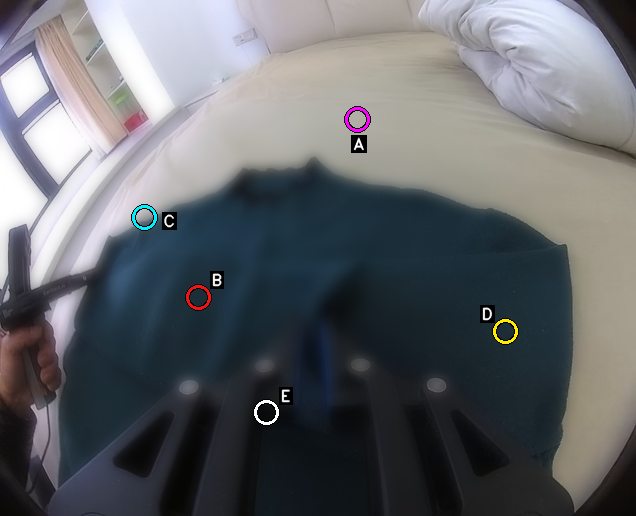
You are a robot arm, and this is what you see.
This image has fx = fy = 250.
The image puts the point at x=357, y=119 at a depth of 277 mm.
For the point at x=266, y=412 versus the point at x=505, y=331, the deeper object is the point at x=505, y=331.
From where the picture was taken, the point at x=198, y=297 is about 171 mm away.
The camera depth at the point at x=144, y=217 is 291 mm.
